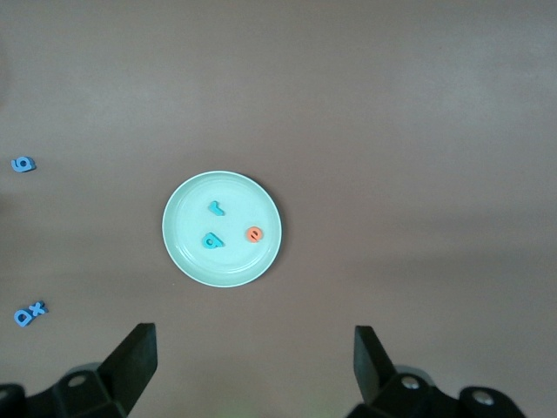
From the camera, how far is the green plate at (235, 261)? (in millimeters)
The green plate at (235, 261) sits about 587 mm away.

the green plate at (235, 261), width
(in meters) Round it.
About 0.20 m across.

